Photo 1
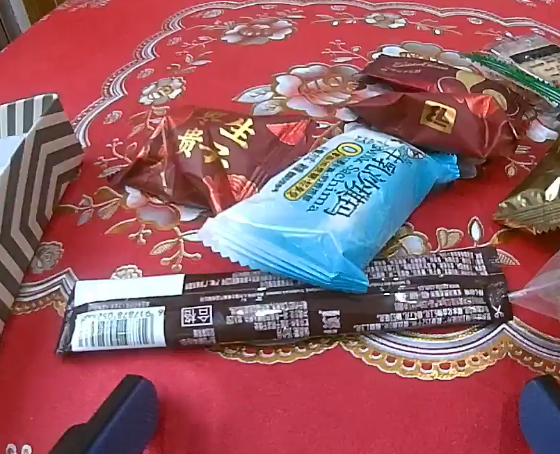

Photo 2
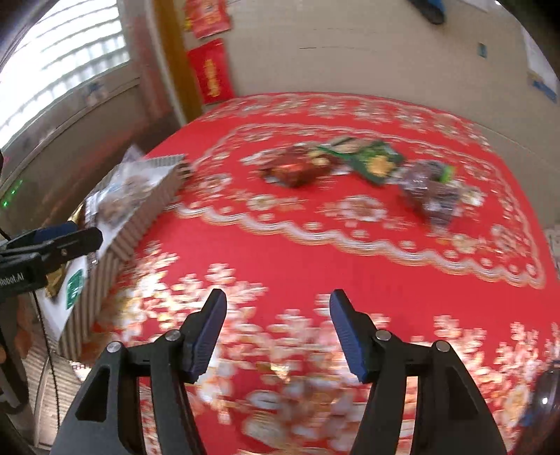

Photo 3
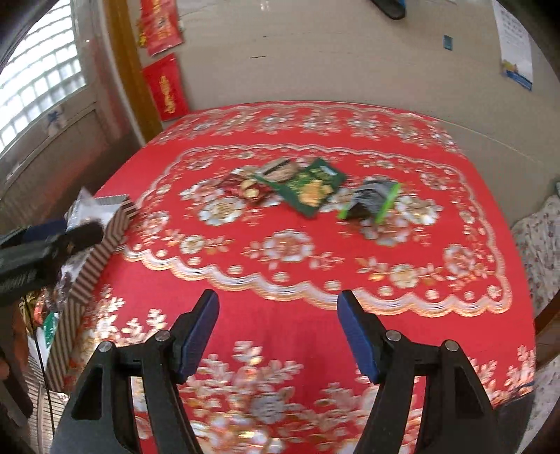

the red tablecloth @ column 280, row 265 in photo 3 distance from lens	209 mm
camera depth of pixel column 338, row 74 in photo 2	495 mm
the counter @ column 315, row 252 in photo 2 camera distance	193 mm
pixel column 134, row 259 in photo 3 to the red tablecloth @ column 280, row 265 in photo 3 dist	192 mm
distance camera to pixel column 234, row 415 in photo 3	123 mm
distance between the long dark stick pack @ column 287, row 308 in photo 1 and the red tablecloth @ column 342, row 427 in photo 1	36 mm
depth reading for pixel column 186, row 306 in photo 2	174 mm
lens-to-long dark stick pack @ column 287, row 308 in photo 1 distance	117 mm
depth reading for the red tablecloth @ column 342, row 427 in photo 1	103 mm
